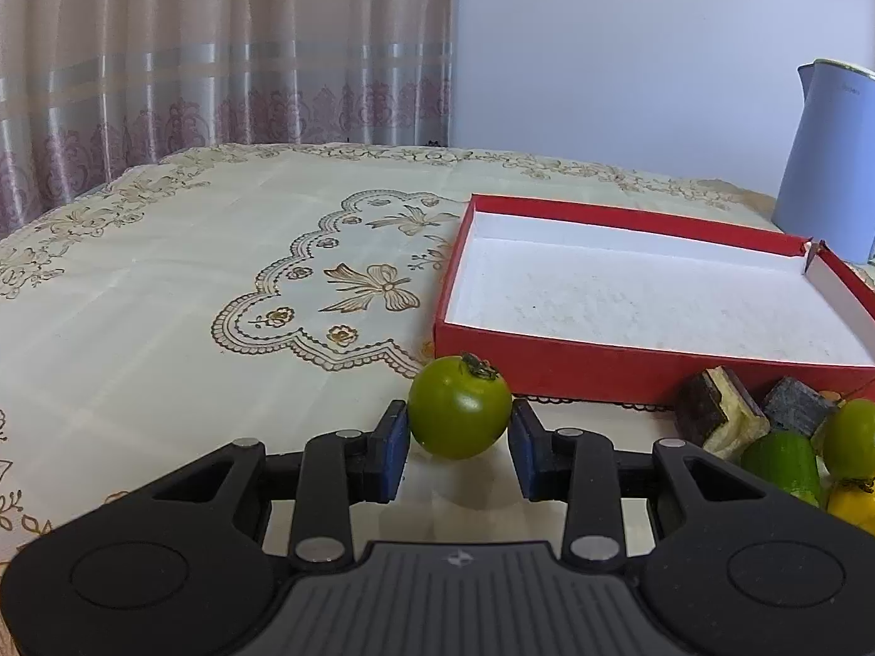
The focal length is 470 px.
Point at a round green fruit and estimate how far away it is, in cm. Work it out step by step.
Location: (461, 407)
Endpoints: (420, 444), (496, 369)
Span in the image = √((496 − 420)² + (444 − 369)²) = 107 px
Physical span ≈ 3.3 cm
Depth = focal length × physical span / span in the image = 470 × 3.3 / 107 = 14.5 cm
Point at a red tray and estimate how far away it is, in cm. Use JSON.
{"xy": [595, 364], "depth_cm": 19.7}
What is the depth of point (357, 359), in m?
0.232
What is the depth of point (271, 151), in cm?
62.0
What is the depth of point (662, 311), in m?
0.285
